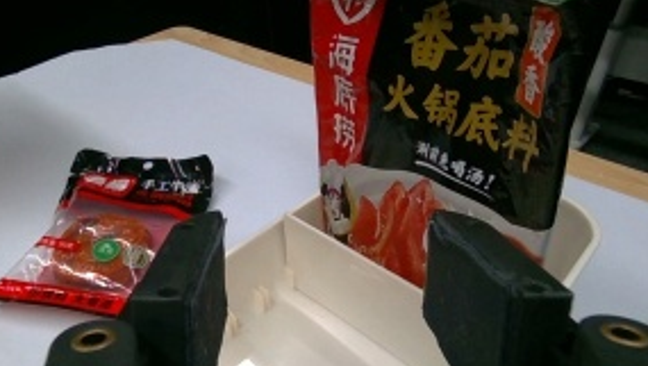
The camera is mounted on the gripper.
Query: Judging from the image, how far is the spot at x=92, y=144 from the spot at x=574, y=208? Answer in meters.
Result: 0.388 meters
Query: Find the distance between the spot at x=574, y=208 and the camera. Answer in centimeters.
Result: 22.6 centimeters
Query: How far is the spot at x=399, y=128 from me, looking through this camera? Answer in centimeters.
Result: 22.4 centimeters
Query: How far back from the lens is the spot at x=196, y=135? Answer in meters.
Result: 0.453 meters
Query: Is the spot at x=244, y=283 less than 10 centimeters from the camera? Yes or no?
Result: No
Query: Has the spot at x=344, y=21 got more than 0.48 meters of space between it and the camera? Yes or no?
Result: No
